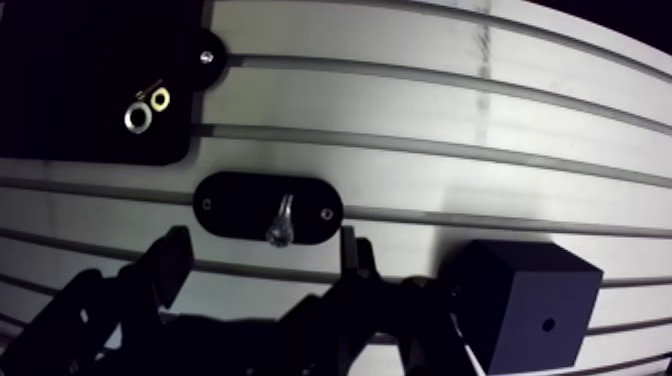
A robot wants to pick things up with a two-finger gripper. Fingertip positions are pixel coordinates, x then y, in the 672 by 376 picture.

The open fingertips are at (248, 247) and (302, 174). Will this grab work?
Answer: Yes

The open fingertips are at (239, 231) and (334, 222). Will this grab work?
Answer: Yes

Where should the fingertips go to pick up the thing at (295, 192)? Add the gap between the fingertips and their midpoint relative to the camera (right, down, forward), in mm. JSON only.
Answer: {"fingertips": [[269, 171], [274, 264]], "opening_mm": 61, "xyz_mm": [-38, 13, 239]}

